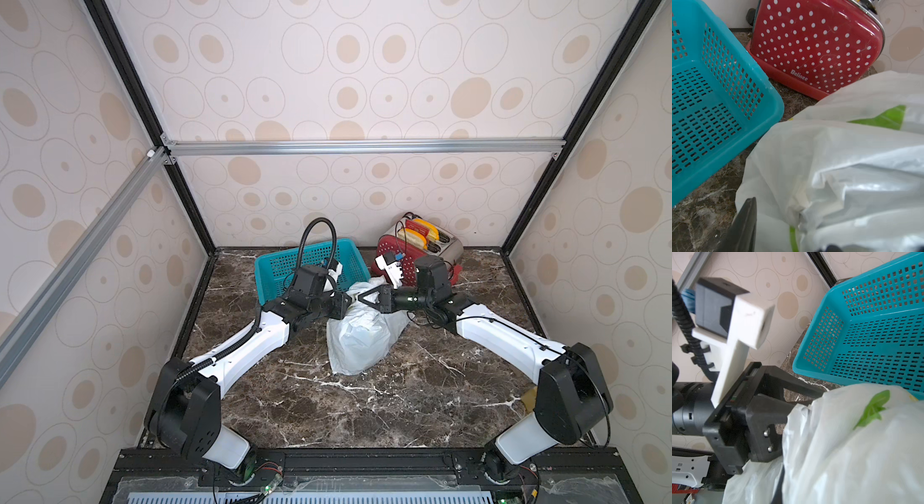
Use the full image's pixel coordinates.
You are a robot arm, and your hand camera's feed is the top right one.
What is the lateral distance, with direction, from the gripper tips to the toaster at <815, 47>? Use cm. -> right: 7 cm
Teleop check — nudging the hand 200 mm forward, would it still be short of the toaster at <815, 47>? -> yes
